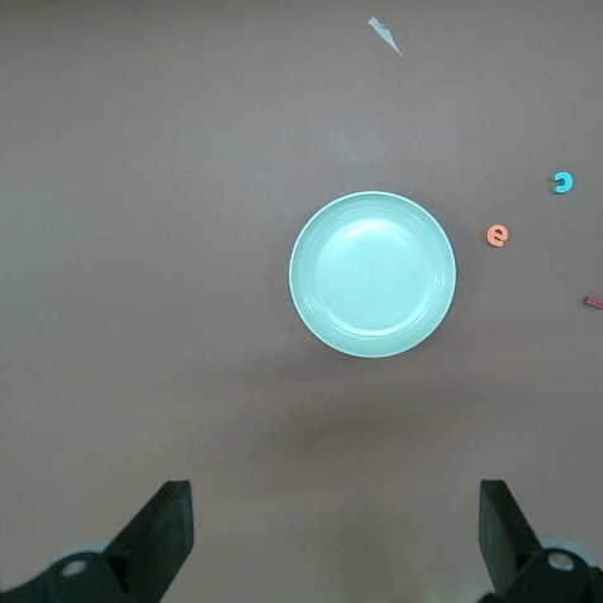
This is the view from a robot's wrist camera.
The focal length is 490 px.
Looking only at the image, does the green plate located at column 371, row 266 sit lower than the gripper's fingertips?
no

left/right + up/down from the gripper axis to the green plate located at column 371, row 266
right: 0.5 in and up: 2.9 in

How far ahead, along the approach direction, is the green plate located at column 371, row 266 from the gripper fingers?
17.3 in

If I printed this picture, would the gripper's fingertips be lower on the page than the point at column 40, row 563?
no

